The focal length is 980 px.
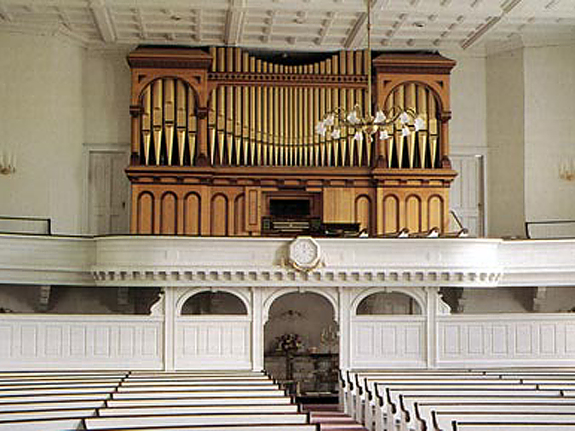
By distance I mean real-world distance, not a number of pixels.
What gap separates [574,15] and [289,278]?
795 centimetres

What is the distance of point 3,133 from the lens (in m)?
20.0

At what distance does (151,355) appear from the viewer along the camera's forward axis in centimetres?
1773

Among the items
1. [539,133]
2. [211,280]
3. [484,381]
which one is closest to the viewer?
[484,381]

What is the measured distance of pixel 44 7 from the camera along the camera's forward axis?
1910cm

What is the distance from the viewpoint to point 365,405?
1339 cm

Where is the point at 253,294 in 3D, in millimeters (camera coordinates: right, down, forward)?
(-627, 1450, 18014)

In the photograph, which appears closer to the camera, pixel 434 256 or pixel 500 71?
pixel 434 256

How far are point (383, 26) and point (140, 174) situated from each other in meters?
5.88

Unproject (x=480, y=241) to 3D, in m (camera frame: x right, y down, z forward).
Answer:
(3.51, 0.47, 17.78)

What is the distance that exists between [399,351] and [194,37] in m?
7.89

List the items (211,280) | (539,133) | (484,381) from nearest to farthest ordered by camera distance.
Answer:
1. (484,381)
2. (211,280)
3. (539,133)

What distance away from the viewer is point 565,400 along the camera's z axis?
11.3 metres

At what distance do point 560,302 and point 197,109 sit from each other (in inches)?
336

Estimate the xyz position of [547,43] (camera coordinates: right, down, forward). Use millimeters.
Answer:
(5593, -3713, 21095)

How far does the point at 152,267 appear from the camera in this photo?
56.8 ft

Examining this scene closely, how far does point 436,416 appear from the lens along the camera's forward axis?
10.1 metres

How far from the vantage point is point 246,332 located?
17967mm

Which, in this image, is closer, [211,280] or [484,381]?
[484,381]

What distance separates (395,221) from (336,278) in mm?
3313

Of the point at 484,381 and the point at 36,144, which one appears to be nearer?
the point at 484,381

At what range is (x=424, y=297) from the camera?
18320mm

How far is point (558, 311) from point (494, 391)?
27.8ft
